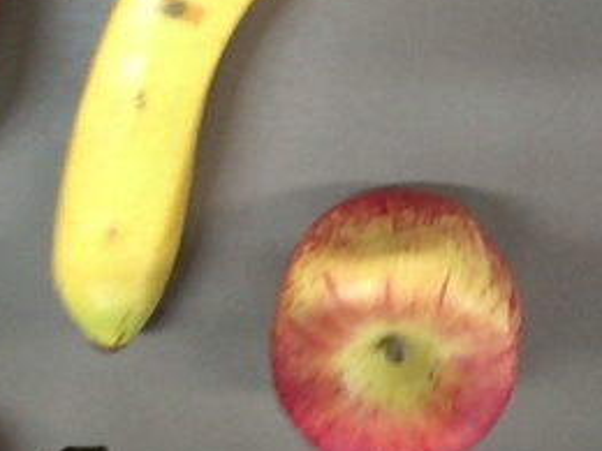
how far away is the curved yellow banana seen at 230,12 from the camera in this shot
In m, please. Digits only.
0.243
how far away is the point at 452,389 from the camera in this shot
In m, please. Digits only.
0.230
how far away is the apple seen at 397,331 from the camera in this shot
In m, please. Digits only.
0.230
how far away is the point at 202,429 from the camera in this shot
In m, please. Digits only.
0.308
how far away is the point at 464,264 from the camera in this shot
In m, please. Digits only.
0.227
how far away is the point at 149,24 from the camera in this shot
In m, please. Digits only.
0.241
